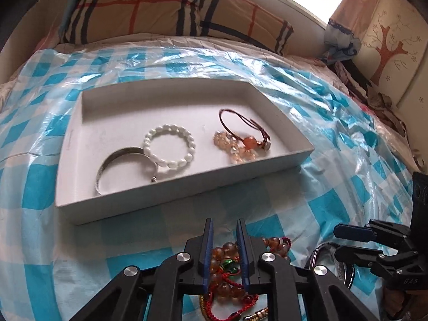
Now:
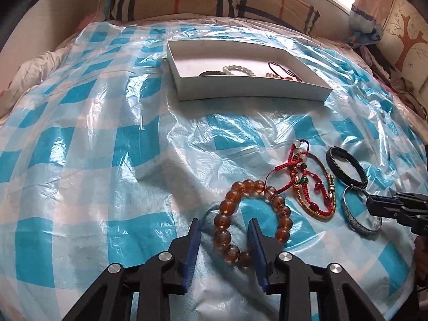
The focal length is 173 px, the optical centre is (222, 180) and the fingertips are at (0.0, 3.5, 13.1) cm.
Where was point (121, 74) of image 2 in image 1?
[22, 163]
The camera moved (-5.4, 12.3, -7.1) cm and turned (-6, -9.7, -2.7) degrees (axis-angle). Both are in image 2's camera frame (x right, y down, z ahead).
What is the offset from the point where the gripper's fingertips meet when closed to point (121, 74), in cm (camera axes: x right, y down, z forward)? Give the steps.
Match in image 1: (22, 163)
Lens distortion: too large to triangulate
Estimated depth ≈ 20.0 cm
Right of the camera ≈ -16.0 cm
Down from the camera ≈ -16.8 cm
From the fingertips = (right, down, depth) - fingertips = (-16.0, -16.8, 20.0) - (0.0, 3.5, 13.1) = (-16.0, -20.3, 6.9) cm
If I closed now, would that point be between the fingertips? no
